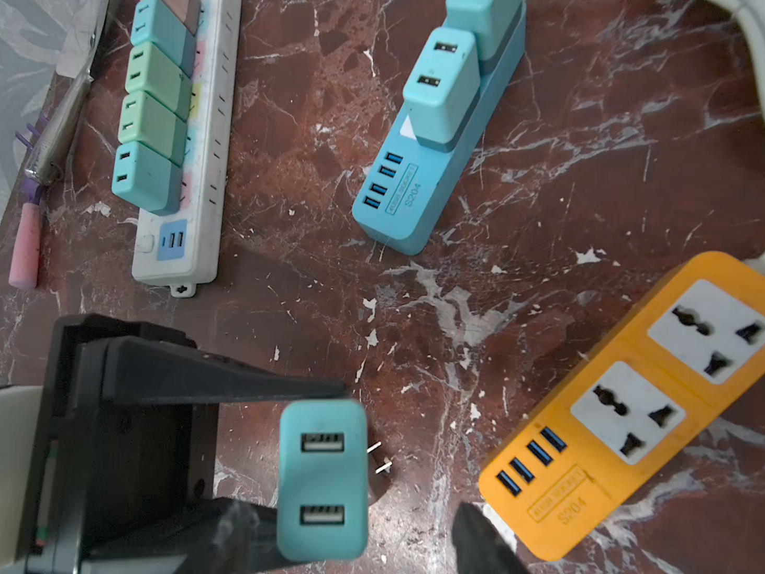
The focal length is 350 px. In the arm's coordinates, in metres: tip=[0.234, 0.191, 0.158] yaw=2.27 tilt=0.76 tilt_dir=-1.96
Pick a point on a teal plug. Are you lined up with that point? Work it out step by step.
Teal plug: at (321, 489)
Where the gripper would land if it went straight down: (352, 516)
Gap right in the image ≈ -0.008 m
Gap up in the image ≈ 0.006 m
Image right, in the arm's axes = (cos(yaw), sin(yaw)) = (cos(2.27), sin(2.27)) = (-0.644, 0.765)
Image up, in the arm's axes = (-sin(yaw), cos(yaw)) = (-0.765, -0.644)
Move = gap right × image right + gap up × image up = -0.008 × (-0.644, 0.765) + 0.006 × (-0.765, -0.644) = (0.001, -0.010) m
New position = tip + move = (0.234, 0.191) + (0.001, -0.010) = (0.235, 0.181) m
Distance to move = √(0.001² + (-0.010)²) = 0.010 m
Lined up (within 0.02 m)? 0.010 < 0.02, so yes
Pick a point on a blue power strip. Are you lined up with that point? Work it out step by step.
Blue power strip: at (406, 211)
Where the gripper would land if it went straight down: (352, 516)
Gap right in the image ≈ -0.011 m, after correcting for the viewing angle (in raw pixels, the point is right of the landing spot)
Gap up in the image ≈ 0.139 m
Image right, in the arm's axes = (cos(yaw), sin(yaw)) = (cos(2.27), sin(2.27)) = (-0.644, 0.765)
Image up, in the arm's axes = (-sin(yaw), cos(yaw)) = (-0.765, -0.644)
Move = gap right × image right + gap up × image up = -0.011 × (-0.644, 0.765) + 0.139 × (-0.765, -0.644) = (-0.099, -0.098) m
New position = tip + move = (0.234, 0.191) + (-0.099, -0.098) = (0.135, 0.093) m
Distance to move = √((-0.099)² + (-0.098)²) = 0.139 m
Lined up (within 0.02 m)? 0.139 ≥ 0.02, so no
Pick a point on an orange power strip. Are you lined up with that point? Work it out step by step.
Orange power strip: at (559, 511)
Where the gripper would land if it went straight down: (352, 516)
Gap right in the image ≈ 0.060 m
Gap up in the image ≈ -0.023 m
Image right, in the arm's axes = (cos(yaw), sin(yaw)) = (cos(2.27), sin(2.27)) = (-0.644, 0.765)
Image up, in the arm's axes = (-sin(yaw), cos(yaw)) = (-0.765, -0.644)
Move = gap right × image right + gap up × image up = 0.060 × (-0.644, 0.765) + (-0.023) × (-0.765, -0.644) = (-0.021, 0.061) m
New position = tip + move = (0.234, 0.191) + (-0.021, 0.061) = (0.213, 0.252) m
Distance to move = √((-0.021)² + 0.061²) = 0.065 m
Lined up (within 0.02 m)? 0.065 ≥ 0.02, so no
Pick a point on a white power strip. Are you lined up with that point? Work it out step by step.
White power strip: at (211, 163)
Where the gripper would land if it went straight down: (352, 516)
Gap right in the image ≈ -0.191 m
Gap up in the image ≈ 0.221 m
Image right, in the arm's axes = (cos(yaw), sin(yaw)) = (cos(2.27), sin(2.27)) = (-0.644, 0.765)
Image up, in the arm's axes = (-sin(yaw), cos(yaw)) = (-0.765, -0.644)
Move = gap right × image right + gap up × image up = -0.191 × (-0.644, 0.765) + 0.221 × (-0.765, -0.644) = (-0.046, -0.288) m
New position = tip + move = (0.234, 0.191) + (-0.046, -0.288) = (0.188, -0.097) m
Distance to move = √((-0.046)² + (-0.288)²) = 0.292 m
Lined up (within 0.02 m)? 0.292 ≥ 0.02, so no
